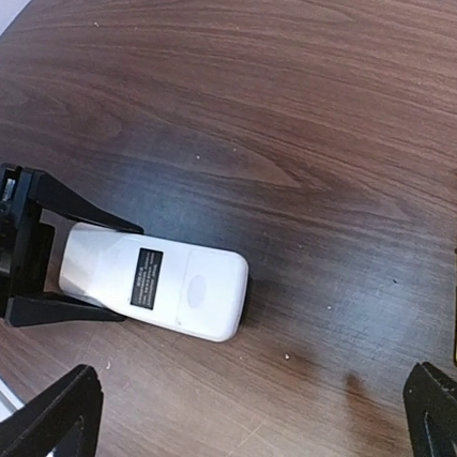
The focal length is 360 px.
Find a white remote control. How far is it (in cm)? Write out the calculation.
Location: (184, 288)
Endpoints: (144, 320), (163, 239)
Size in the image = √((163 - 144)² + (320 - 239)²) = 83 px
Physical size ≈ 5.1 cm
Depth = focal length · physical size / size in the image = 360 · 5.1 / 83 = 22.1 cm
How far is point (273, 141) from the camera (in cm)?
28.5
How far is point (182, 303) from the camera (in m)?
0.204
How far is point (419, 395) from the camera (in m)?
0.084
